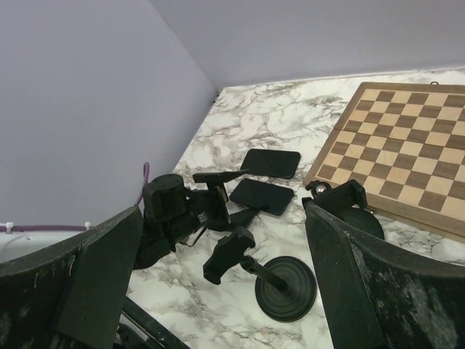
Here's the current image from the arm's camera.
On the screen, which way vertically is the phone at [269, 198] from the chessboard at [396, 141]? Up or down?
[1] down
[2] up
1
Can you tell me if the phone is narrow enough for a gripper that opens to 3.2 centimeters?
[1] No
[2] Yes
1
Someone wants to drag the phone to the chessboard at [396, 141]. Do they drag it right or left in the picture?
[1] left
[2] right
2
